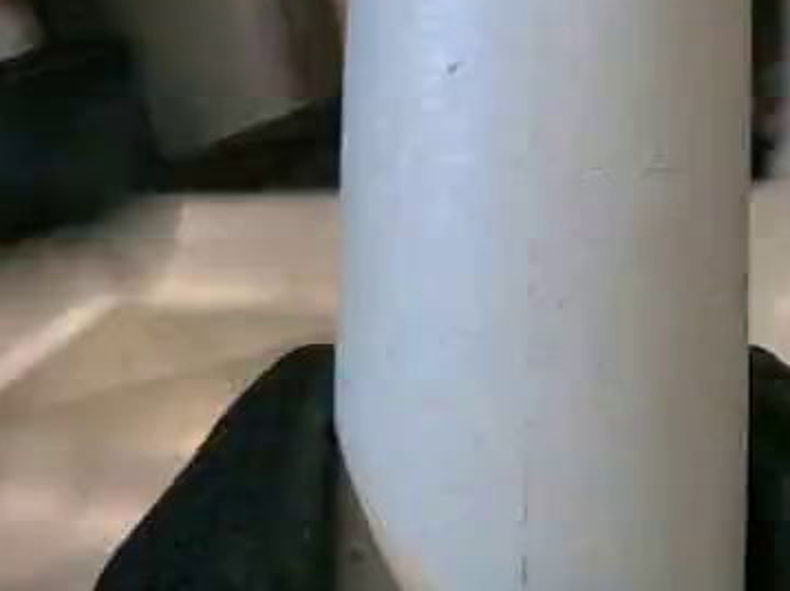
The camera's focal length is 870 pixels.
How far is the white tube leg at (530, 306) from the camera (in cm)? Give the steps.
Actual span ≈ 3.6 cm
Endpoints: (346, 305), (745, 309)
Span in pixels = √((745 - 346)² + (309 - 305)²) = 399 px
Distance from the camera = focal length × actual span / span in pixels = 870 × 3.6 / 399 = 7.8 cm
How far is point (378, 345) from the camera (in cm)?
7.7
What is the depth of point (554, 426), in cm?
7.2
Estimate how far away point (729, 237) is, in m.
0.077
